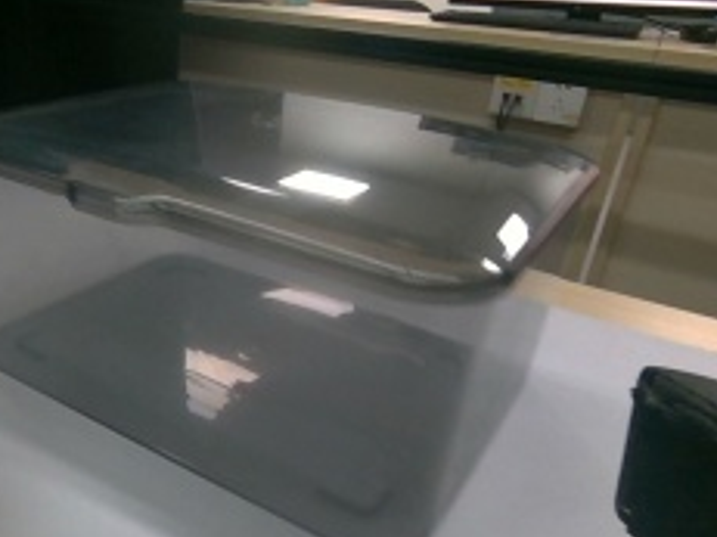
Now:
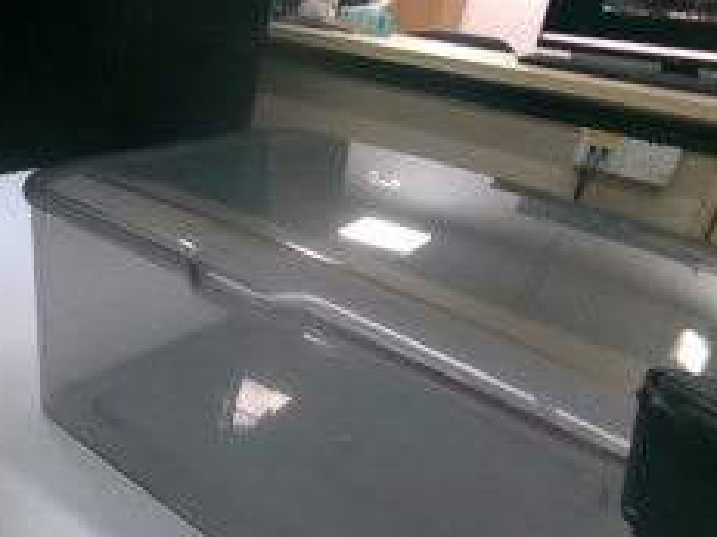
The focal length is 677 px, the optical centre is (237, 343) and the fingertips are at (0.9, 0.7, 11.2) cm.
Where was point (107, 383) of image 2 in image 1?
[30, 325]
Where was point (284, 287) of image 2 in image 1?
[146, 192]
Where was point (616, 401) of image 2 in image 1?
[436, 256]
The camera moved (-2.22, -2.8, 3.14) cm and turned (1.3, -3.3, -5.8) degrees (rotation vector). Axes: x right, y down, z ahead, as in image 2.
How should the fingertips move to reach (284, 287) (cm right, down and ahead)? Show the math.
Match in image 1: (146, 192)
Lens distortion: small
Corrected for the turn = (146, 192) rotated by (-1.3, 3.3, 5.8) degrees = (200, 202)
Shift in y = 202 - 287 = -85 px
Pixels from centre = 202 - 343 = -141 px
Depth = (focal length * move down - pixels from centre * move ahead) / shift = (677 * (-2.8) - (-141) * 3.14) / (-85) = (-1895.6 - (-442.74)) / (-85) = -1452.86 / (-85) = 17.1 cm
Right of the camera = (x - centre x) * depth / focal length = (284 - 237) * 17.1 / 677 = 1.2 cm
Down from the camera = (y - centre y) * depth / focal length = (287 - 343) * 17.1 / 677 = -1.4 cm
From the fingertips = (right, down, depth) - fingertips = (1.2, -1.4, 17.1) - (0.9, 0.7, 11.2) = (0.3, -2.1, 5.9) cm
Between the fingers? no
